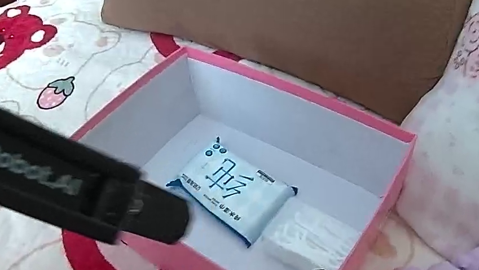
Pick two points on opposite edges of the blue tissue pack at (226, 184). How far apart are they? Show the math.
Real span ≈ 10.5 cm
Endpoints: (192, 159), (273, 218)
Span in the image = √((273 - 192)² + (218 - 159)²) = 100 px
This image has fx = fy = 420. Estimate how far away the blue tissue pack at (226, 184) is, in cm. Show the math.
Depth = focal length × real span / span in the image = 420 × 10.5 / 100 = 44.1 cm
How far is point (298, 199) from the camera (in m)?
0.431
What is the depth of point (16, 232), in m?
0.424
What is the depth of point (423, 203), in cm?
37.0
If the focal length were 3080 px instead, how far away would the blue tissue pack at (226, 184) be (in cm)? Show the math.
Depth = focal length × real span / span in the image = 3080 × 10.5 / 100 = 323.4 cm
